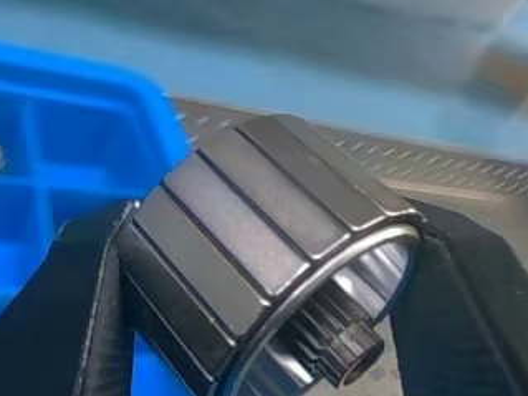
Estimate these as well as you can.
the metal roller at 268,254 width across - 3.7 cm
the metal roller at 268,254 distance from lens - 8.0 cm
